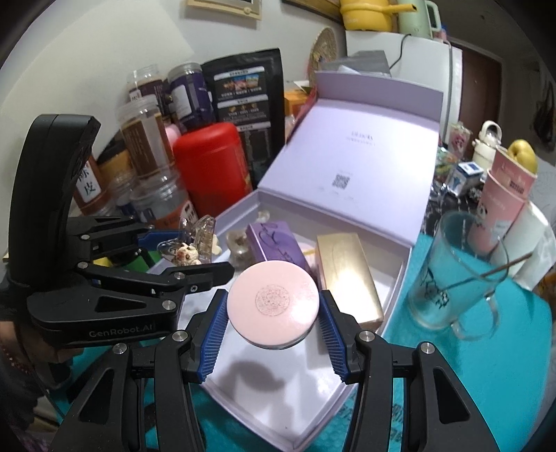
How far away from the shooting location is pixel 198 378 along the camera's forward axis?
0.199 ft

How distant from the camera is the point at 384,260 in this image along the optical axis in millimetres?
228

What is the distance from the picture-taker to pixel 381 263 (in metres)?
0.233

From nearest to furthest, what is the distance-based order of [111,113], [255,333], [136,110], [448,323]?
[255,333]
[448,323]
[136,110]
[111,113]

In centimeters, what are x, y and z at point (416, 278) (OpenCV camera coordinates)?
(15.5, 4.5, 19.1)

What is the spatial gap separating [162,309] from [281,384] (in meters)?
0.139

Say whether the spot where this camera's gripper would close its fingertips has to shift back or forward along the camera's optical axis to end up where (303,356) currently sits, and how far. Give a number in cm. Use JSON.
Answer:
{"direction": "forward", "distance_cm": 5.2}

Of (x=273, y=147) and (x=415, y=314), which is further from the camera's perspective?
(x=273, y=147)

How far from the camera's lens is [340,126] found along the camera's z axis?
0.286 meters

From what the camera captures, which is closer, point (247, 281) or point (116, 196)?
point (247, 281)

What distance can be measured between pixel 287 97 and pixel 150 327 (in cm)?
55.5

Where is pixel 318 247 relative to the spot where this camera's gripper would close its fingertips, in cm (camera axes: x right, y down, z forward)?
(4.3, -2.7, 7.8)

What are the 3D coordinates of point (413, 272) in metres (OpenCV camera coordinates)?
(0.181, 0.046, 0.232)

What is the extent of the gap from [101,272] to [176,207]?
0.182 m

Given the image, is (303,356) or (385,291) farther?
(385,291)

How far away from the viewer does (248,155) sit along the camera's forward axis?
1.161 ft

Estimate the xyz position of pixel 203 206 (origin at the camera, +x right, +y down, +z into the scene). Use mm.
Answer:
(-103, -45, 300)

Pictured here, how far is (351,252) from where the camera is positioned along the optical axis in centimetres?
19.4

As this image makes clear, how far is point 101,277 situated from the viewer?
0.287ft

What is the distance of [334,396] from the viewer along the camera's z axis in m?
0.142

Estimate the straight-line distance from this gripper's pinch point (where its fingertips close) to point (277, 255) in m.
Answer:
0.092

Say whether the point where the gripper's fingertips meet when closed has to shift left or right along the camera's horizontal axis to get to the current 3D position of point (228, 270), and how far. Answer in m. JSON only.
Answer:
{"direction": "left", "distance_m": 0.034}

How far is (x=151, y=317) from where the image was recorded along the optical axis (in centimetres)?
8.2

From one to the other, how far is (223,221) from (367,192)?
0.184m

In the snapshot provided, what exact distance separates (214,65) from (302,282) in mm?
374

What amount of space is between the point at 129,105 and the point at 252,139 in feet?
0.697

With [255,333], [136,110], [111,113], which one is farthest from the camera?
[111,113]
